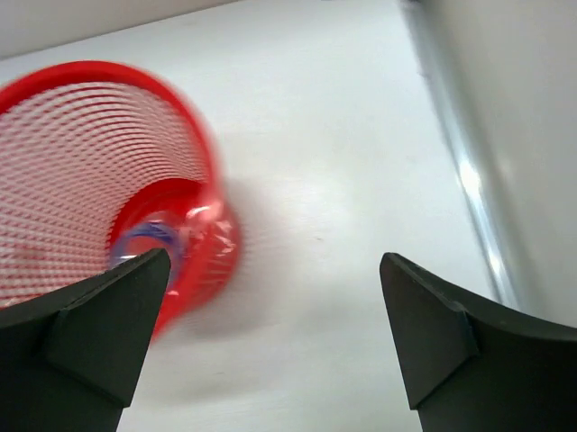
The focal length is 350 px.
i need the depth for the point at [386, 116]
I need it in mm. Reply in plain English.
The z-distance from the camera to the point at [386, 116] is 486 millimeters.
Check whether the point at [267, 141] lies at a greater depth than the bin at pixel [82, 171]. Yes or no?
Yes
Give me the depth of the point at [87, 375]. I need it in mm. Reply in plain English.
From the viewpoint of this photo, the point at [87, 375] is 92 millimeters away.
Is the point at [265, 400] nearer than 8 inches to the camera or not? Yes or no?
No
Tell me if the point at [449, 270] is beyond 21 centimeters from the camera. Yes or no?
Yes
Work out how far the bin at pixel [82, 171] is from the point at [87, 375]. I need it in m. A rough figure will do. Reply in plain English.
Measured point to point, the bin at pixel [82, 171] and the point at [87, 375] are 0.38 meters apart.
